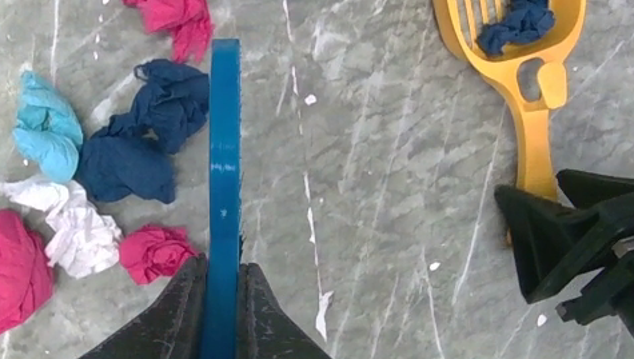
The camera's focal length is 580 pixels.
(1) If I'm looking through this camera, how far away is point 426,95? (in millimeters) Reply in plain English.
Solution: I'd estimate 381mm.
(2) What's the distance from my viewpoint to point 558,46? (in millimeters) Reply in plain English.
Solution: 384mm from the camera.
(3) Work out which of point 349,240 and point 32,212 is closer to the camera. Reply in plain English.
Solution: Looks like point 32,212.
